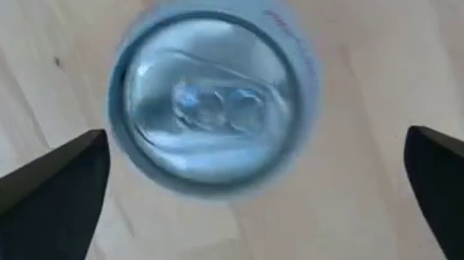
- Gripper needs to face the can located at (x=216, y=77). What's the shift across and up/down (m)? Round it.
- 0.01 meters left and 0.02 meters up
